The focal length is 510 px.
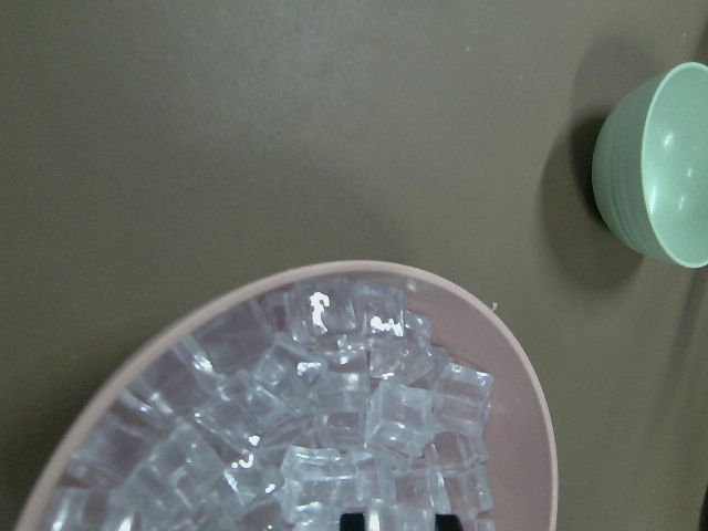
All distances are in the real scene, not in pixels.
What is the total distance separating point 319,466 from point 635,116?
0.906ft

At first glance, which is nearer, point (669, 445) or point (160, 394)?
point (160, 394)

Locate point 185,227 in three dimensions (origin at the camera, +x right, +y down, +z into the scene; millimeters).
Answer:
(-76, -16, 229)

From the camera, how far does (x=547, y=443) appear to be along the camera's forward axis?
214 mm

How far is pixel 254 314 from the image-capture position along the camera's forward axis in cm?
17.9

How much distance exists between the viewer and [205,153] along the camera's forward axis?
232 millimetres

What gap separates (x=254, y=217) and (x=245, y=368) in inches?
3.41

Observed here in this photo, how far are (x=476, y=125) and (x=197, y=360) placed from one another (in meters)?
0.223

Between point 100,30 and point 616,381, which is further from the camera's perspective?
point 616,381

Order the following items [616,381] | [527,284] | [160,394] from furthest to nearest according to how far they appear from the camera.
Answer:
[616,381], [527,284], [160,394]

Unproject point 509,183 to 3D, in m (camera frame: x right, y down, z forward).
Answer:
(0.099, -0.052, 0.330)

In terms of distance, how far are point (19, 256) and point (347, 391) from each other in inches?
5.45

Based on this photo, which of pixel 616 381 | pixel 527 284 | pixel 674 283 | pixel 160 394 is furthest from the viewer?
pixel 674 283

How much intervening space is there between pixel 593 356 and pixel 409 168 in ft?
0.704

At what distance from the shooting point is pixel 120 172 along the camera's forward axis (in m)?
0.214

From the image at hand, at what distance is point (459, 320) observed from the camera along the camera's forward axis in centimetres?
20.6

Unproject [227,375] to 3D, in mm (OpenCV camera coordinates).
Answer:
(-45, 39, 180)

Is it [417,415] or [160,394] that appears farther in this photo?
[417,415]

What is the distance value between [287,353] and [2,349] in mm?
111

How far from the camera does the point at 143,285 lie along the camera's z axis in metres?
0.221

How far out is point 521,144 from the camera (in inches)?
13.12

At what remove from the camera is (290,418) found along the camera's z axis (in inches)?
7.64

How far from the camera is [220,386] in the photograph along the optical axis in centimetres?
17.9
